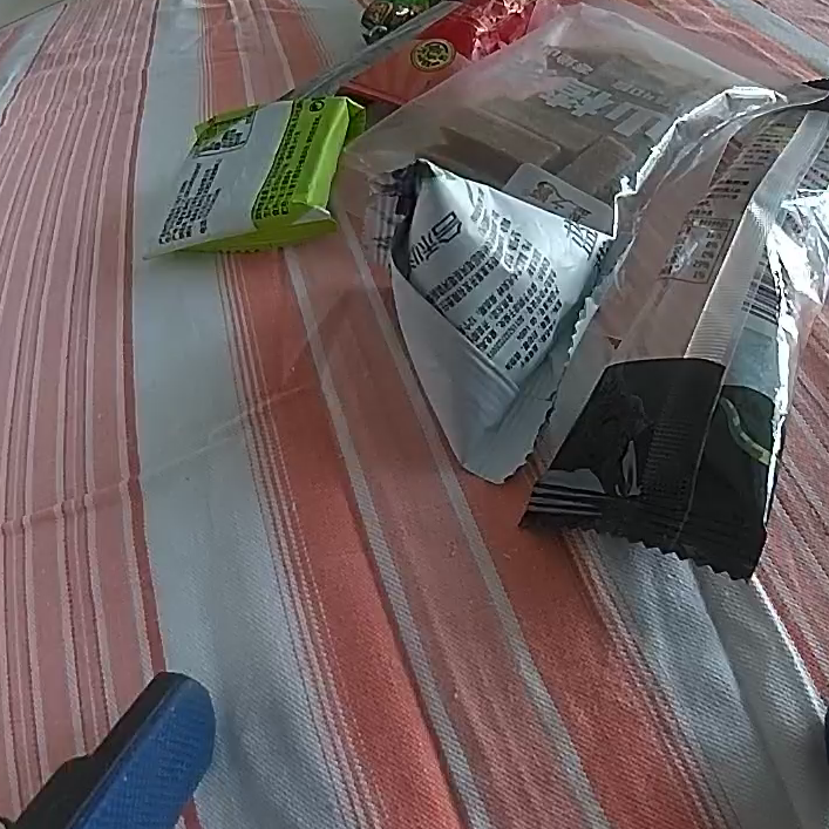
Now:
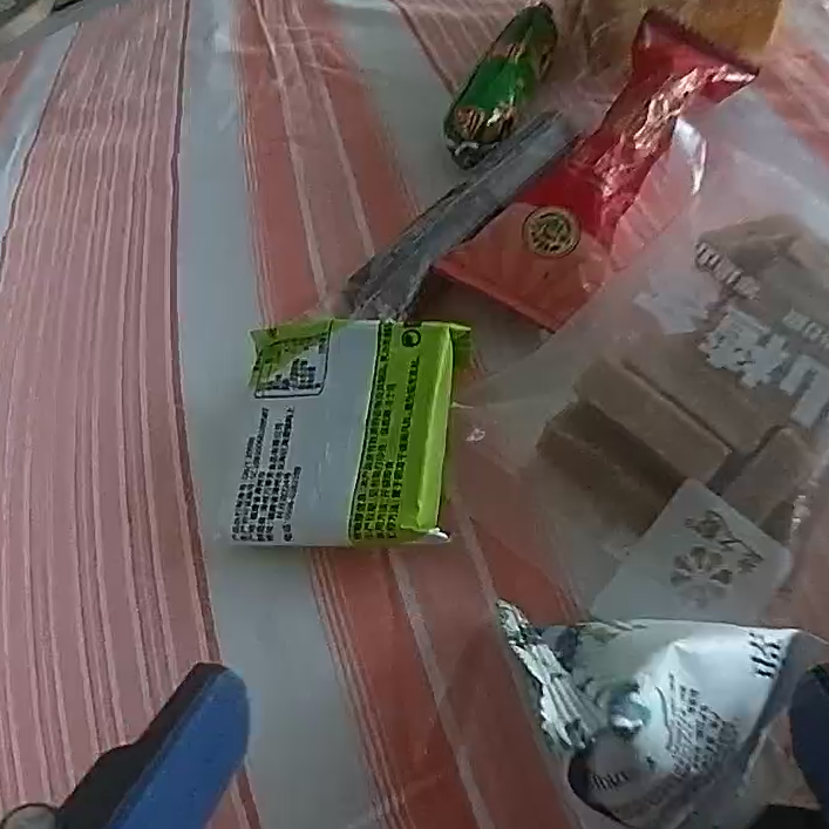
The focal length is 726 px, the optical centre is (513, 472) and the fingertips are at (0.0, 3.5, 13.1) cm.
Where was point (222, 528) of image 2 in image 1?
[151, 239]
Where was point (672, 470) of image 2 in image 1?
[512, 160]
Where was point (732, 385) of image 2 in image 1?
[565, 115]
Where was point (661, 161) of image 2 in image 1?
[527, 19]
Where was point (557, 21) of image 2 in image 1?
out of view
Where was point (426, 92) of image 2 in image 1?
[352, 16]
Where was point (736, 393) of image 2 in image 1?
[569, 120]
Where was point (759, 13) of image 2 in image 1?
out of view
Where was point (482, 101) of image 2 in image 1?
[392, 0]
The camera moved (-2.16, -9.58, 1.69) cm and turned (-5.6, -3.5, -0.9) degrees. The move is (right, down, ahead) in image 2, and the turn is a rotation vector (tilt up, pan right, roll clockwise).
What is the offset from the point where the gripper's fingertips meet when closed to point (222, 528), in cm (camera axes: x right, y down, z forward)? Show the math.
In image 1: (151, 239)
Lens distortion: too large to triangulate
Depth ≈ 15.7 cm
Right of the camera ≈ -6.7 cm
Down from the camera ≈ 1.3 cm
Offset = (right, down, depth) - fingertips = (-6.7, 1.3, 15.7) - (0.0, 3.5, 13.1) = (-6.7, -2.2, 2.6) cm
Would the fingertips close on that exact spot? no
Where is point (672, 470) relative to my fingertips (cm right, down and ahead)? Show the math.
In image 1: (512, 160)
Lens distortion: large, but it mostly cancels out here
Without the rotation = (512, 160) rotated by (5.6, 3.5, 0.9) degrees = (563, 72)
Parallax in y = 72 - 470 = -398 px
Pixels from centre = 72 - 472 = -400 px
Depth = (focal length * move down - pixels from centre * move ahead) / parallax = (726 * (-9.58) - (-400) * 1.69) / (-398) = (-6955.08 - (-676)) / (-398) = -6279.08 / (-398) = 15.8 cm
Right of the camera = (x - centre x) * depth / focal length = (672 - 513) * 15.8 / 726 = 3.5 cm
Down from the camera = (y - centre y) * depth / focal length = (470 - 472) * 15.8 / 726 = 0.0 cm
Offset = (right, down, depth) - fingertips = (3.5, 0.0, 15.8) - (0.0, 3.5, 13.1) = (3.5, -3.5, 2.7) cm
Would the fingertips close on that exact spot? no
